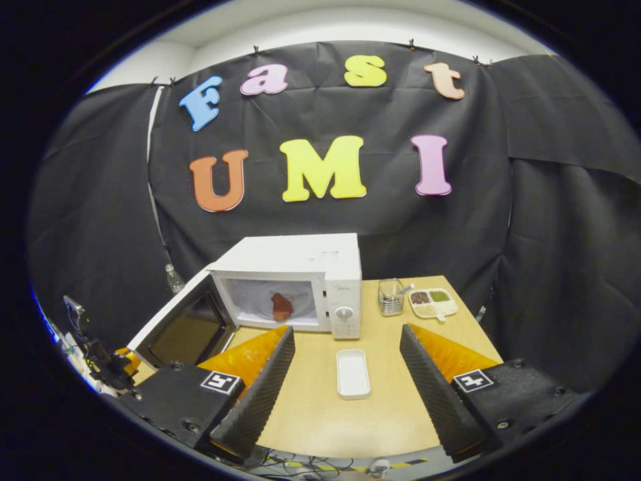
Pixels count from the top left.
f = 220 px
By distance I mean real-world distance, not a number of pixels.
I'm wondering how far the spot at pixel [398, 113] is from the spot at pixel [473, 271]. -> About 962 millimetres.
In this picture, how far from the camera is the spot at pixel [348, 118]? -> Close to 780 millimetres.
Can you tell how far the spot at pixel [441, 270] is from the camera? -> That's 938 millimetres.
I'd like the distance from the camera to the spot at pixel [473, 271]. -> Depth: 906 millimetres.
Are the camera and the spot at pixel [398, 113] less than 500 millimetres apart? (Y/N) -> N
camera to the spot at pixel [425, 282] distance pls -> 812 millimetres or so.
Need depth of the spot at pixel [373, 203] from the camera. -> Its depth is about 884 millimetres.
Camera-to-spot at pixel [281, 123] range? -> Estimated at 812 millimetres.
